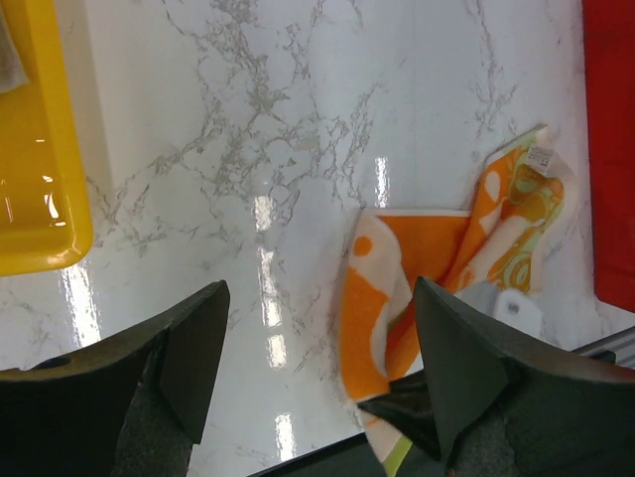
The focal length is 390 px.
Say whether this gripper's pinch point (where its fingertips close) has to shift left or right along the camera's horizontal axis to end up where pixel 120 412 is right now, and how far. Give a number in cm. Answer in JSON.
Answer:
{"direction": "left", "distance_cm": 3.6}

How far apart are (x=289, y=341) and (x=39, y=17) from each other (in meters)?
0.283

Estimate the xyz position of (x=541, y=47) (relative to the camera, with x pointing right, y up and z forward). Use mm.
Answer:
(242, 214, 428)

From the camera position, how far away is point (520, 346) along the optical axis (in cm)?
8.7

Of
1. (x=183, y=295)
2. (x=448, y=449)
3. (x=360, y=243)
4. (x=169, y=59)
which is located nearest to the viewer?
(x=448, y=449)

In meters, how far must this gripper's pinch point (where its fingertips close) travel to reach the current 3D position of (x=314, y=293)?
0.211

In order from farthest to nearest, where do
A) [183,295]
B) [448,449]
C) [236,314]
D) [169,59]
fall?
[236,314], [183,295], [169,59], [448,449]

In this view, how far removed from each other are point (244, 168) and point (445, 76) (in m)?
0.221

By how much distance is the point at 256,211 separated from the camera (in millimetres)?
321

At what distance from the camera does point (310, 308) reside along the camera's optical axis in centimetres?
35.9

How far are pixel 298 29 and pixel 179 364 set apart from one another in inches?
11.52

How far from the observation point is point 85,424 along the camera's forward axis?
6.1cm

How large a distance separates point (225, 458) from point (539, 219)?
0.397m

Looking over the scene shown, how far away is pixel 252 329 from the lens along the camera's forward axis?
338 mm

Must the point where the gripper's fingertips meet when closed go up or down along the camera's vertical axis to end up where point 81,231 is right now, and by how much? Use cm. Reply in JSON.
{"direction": "up", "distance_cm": 2.4}

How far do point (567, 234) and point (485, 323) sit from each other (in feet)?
1.596

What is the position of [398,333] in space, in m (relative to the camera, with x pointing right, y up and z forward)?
(0.073, -0.091, 0.381)

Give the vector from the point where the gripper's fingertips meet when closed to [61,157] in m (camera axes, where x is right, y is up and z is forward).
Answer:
(-0.138, 0.063, 0.057)

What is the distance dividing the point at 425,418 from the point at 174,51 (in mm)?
313

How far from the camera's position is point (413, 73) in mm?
363

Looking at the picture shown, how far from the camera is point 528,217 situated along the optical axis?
1.380ft

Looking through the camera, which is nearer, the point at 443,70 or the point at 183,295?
the point at 183,295

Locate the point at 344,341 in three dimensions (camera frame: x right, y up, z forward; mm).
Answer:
(18, -85, 327)

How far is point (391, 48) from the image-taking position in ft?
1.144

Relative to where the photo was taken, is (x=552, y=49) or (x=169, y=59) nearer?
(x=169, y=59)

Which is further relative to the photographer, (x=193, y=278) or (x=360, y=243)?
(x=360, y=243)

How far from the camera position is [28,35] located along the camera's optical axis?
0.633 feet
